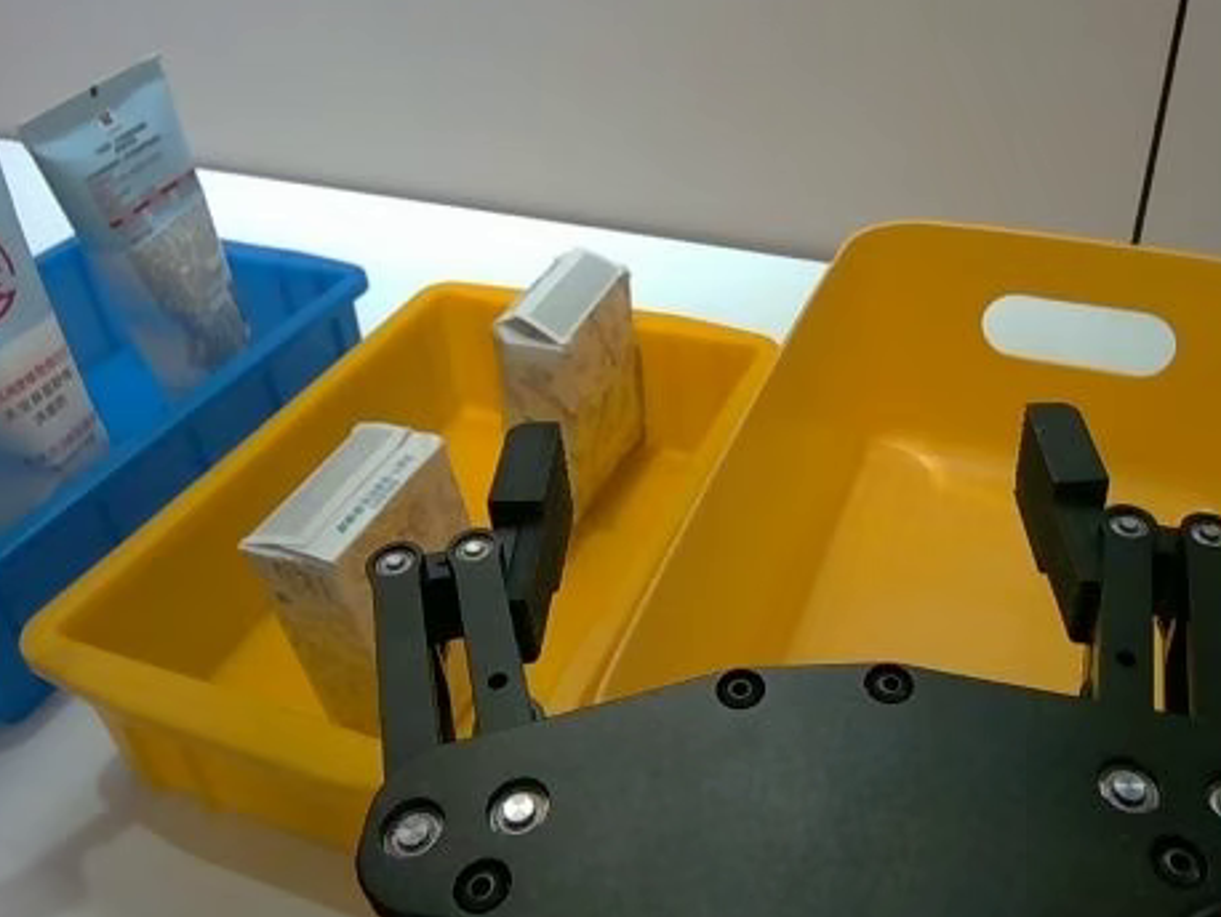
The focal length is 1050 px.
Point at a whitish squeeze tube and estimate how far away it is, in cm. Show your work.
Position in the image: (150, 209)
Edges: (94, 262), (206, 201)
Apparent span = sqrt((206 - 94)**2 + (262 - 201)**2) = 128 px
Actual span ~ 5.5 cm
Distance from the camera = focal length * actual span / apparent span = 1050 * 5.5 / 128 = 45.1 cm
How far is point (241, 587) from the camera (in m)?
0.40
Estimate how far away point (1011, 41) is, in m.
0.57
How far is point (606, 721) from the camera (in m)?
0.12
